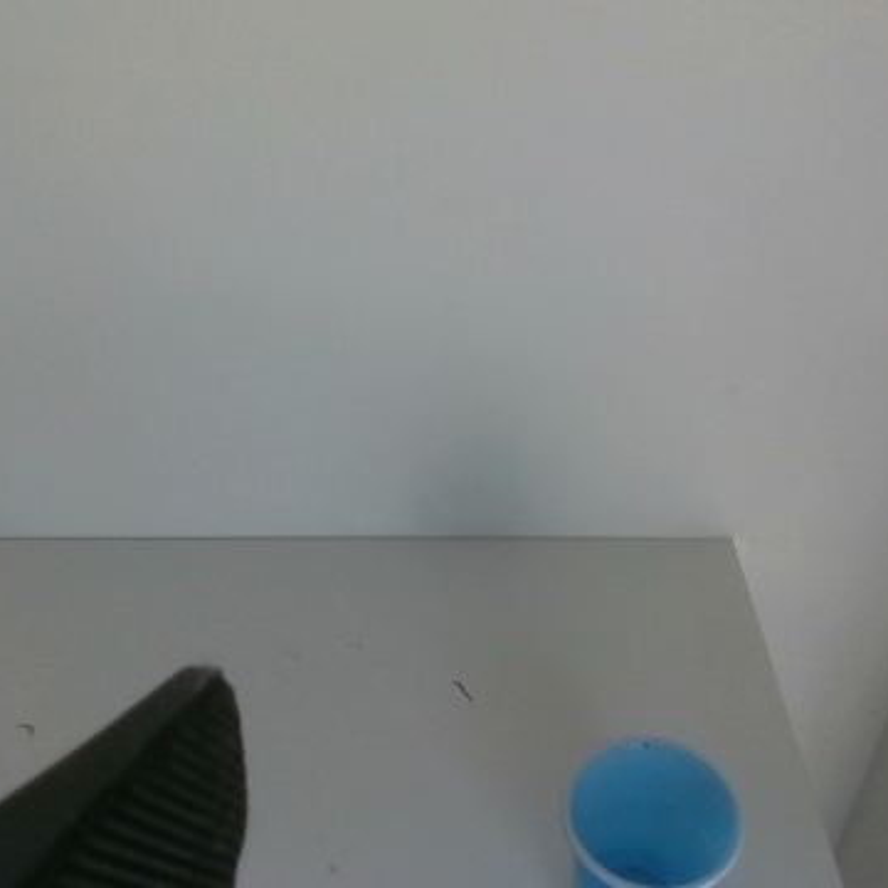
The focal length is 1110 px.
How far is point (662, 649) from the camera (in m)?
0.609
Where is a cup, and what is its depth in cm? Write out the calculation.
Position in the image: (652, 805)
Opposite edges: (563, 812), (736, 812)
Size in pixels = 736 - 563 = 173 px
Actual size: about 6.9 cm
Distance from the camera = focal length * actual size / size in pixels = 1110 * 6.9 / 173 = 44.3 cm
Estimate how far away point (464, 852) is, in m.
0.505
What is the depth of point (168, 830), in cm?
9.5
